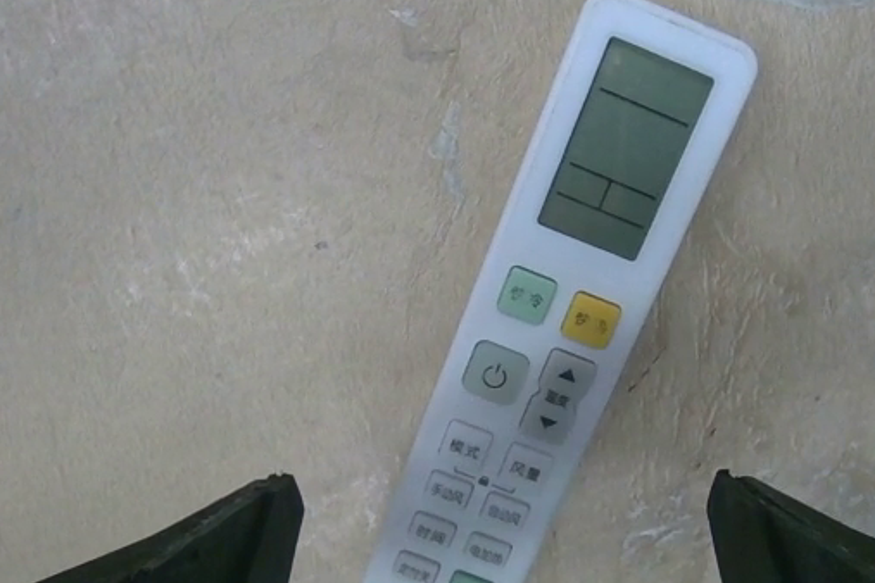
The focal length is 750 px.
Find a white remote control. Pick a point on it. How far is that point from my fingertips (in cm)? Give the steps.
Where the fingertips would meet: pixel (504, 493), depth ≈ 14.8 cm
White remote control: pixel (654, 78), depth ≈ 14.1 cm
Ahead = object depth - fingertip depth = 14.1 - 14.8 = -0.7 cm
Right of the fingertips ≈ 2.8 cm
Down from the fingertips ≈ -7.9 cm
Straight-line distance = sqrt(ahead^2 + right^2 + down^2) = sqrt((-0.7)^2 + 2.8^2 + (-7.9)^2) = 8.4 cm
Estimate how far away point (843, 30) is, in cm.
15.4
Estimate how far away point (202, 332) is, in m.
0.179
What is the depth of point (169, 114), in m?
0.165
